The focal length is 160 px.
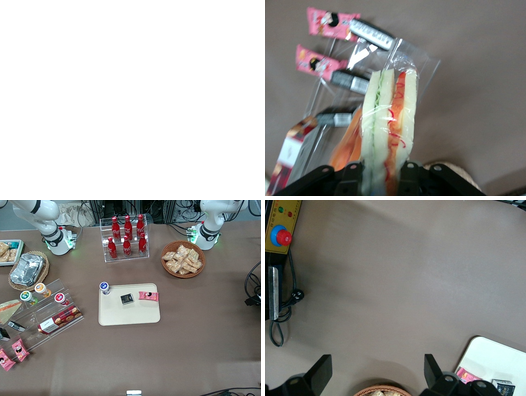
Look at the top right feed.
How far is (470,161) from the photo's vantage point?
0.455 m

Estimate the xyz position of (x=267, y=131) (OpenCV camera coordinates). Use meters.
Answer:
(-0.410, 0.107, 0.493)

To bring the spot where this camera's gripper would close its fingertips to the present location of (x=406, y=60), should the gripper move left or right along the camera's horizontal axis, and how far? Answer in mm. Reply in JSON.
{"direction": "right", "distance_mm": 33}

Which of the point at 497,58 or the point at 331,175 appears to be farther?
the point at 497,58

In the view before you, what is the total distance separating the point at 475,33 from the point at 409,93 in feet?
1.062

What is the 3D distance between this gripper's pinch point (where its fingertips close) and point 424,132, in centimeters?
30.5

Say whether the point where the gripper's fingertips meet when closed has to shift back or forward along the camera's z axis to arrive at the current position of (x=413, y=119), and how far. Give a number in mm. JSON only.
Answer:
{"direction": "back", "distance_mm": 27}

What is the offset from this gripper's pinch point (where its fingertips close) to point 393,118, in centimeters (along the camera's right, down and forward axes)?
(0.7, -3.7, -3.0)

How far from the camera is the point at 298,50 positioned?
35.4cm

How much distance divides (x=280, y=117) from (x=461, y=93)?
53.1cm

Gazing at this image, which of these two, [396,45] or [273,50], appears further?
[273,50]

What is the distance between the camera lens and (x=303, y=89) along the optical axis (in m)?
0.444

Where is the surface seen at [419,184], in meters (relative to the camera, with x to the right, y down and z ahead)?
(0.013, 0.050, 0.090)

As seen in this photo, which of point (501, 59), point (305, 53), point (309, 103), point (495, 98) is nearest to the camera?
point (305, 53)

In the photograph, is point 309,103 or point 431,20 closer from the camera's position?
point 431,20

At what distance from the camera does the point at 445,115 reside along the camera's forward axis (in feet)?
1.397

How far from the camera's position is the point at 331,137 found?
1.553ft

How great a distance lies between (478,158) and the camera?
1.476ft

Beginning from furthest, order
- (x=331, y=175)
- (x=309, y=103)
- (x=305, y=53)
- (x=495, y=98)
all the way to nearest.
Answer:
1. (x=309, y=103)
2. (x=495, y=98)
3. (x=305, y=53)
4. (x=331, y=175)

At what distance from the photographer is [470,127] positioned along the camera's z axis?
0.428m

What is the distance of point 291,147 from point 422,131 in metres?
0.328

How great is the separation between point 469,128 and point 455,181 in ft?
1.255

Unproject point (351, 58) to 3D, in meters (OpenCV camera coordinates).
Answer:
(-0.119, -0.102, 0.409)

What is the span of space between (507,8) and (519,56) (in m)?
0.113

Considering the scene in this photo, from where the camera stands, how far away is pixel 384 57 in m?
0.400

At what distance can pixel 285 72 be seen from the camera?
436 millimetres

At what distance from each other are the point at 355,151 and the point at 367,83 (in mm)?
119
